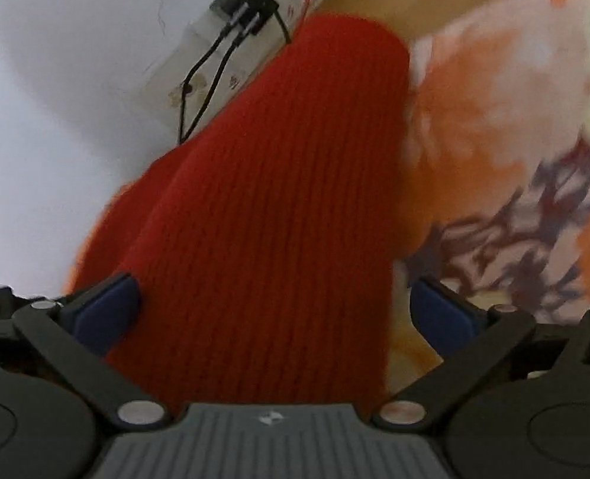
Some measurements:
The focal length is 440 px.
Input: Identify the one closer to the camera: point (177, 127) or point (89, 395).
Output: Point (89, 395) is in front.
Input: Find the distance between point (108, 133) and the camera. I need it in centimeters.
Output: Depth: 43.3cm.
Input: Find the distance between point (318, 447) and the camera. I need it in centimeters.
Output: Point (318, 447) sits about 5.4cm away.
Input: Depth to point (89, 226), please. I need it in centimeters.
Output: The camera is 47.6cm from point (89, 226).
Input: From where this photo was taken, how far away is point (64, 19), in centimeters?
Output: Its depth is about 35.5cm.
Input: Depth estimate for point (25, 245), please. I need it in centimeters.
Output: Around 45.8cm.
